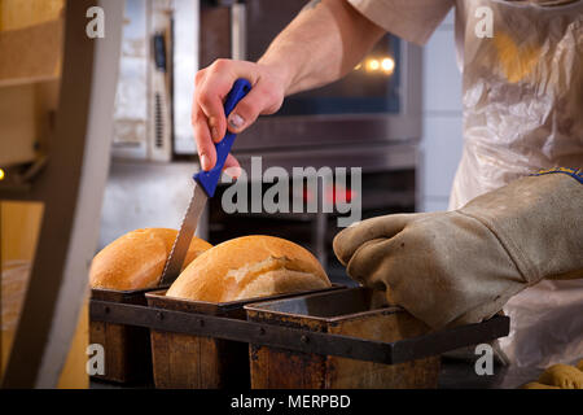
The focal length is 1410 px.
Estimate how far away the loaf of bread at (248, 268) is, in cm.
124.2
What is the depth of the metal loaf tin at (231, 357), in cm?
118.7
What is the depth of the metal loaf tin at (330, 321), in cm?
113.4
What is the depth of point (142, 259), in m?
1.304
